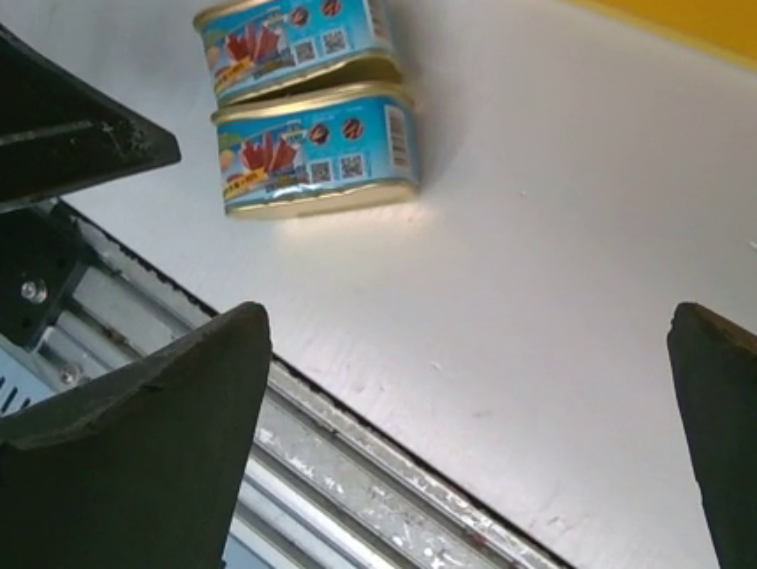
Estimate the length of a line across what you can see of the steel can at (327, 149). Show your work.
Actual size ≈ 9.5 cm
Opposite edges: (220, 165), (414, 137)
Size in pixels = √((414 - 220)² + (165 - 137)²) = 196 px
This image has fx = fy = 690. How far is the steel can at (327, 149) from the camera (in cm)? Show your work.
Distance from the camera = focal length · actual size / size in pixels = 690 · 9.5 / 196 = 33.4 cm
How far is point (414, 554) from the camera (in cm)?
34.5
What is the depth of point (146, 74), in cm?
40.9
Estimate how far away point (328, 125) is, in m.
0.33
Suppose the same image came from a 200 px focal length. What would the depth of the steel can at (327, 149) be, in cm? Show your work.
Distance from the camera = focal length · actual size / size in pixels = 200 · 9.5 / 196 = 9.7 cm
